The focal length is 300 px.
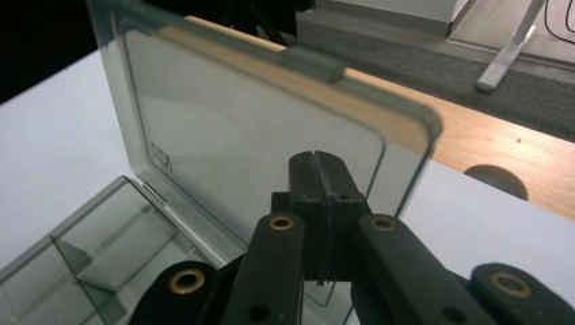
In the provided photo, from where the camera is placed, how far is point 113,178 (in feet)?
0.962

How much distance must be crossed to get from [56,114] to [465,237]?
0.464m

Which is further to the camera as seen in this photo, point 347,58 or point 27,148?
point 347,58

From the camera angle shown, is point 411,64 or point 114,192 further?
point 411,64

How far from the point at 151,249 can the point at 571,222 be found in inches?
12.04

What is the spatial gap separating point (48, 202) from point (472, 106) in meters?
1.318

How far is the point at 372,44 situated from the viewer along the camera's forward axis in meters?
1.473

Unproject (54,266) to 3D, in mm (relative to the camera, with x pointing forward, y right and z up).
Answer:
(224, -177, -80)

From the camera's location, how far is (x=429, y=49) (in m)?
1.390

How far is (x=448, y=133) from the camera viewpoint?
292 mm

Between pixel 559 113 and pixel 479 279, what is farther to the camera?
pixel 559 113

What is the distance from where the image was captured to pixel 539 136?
0.908 ft

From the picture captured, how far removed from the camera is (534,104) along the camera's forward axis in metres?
1.116

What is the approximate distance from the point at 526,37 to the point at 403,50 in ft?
1.819

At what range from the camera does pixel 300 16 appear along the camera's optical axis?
5.659 ft

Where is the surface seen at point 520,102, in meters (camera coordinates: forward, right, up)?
(1.133, 0.903, 0.232)

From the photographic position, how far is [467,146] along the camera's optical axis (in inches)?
11.01
